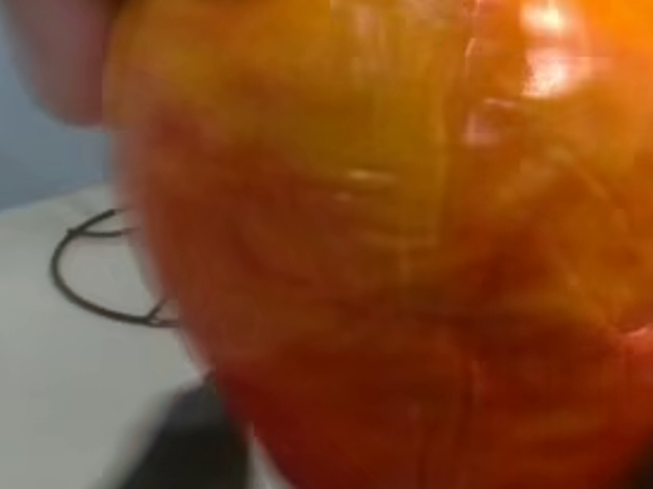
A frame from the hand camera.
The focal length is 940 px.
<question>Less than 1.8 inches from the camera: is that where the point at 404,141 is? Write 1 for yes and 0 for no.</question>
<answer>0</answer>
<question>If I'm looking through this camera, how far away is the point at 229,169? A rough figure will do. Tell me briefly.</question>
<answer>Measured from the camera, the point at 229,169 is 7 centimeters away.</answer>
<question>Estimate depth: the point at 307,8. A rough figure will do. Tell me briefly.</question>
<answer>The z-distance from the camera to the point at 307,8 is 6 centimeters.</answer>
